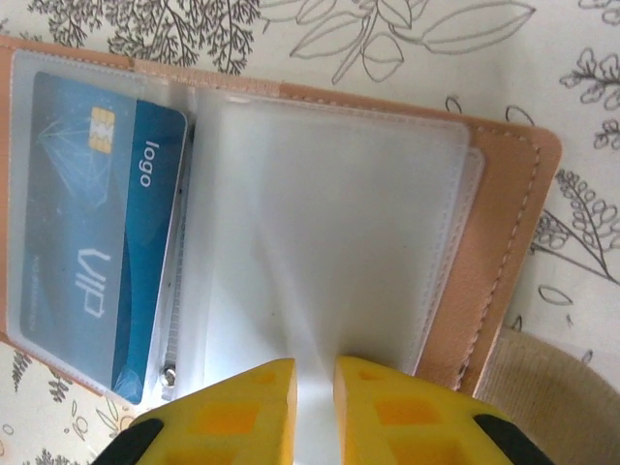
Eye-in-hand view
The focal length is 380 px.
how far away is point [585, 137] from point [235, 285]
A. 0.085 metres B. 0.183 metres
A.
how far away is point [542, 368] from point [252, 74]
A. 0.020 metres B. 0.095 metres C. 0.033 metres D. 0.056 metres
B.
how far away is point [574, 347] from point [595, 32]
A. 0.062 metres B. 0.037 metres C. 0.022 metres
A.
What distance separates point [286, 35] from the camera?
A. 0.089 metres B. 0.042 metres C. 0.061 metres
A.
Let me know the depth of point [595, 32].
A. 0.069 metres B. 0.149 metres
A.
Let me know the depth of point [252, 74].
A. 0.137 metres B. 0.093 metres
B.
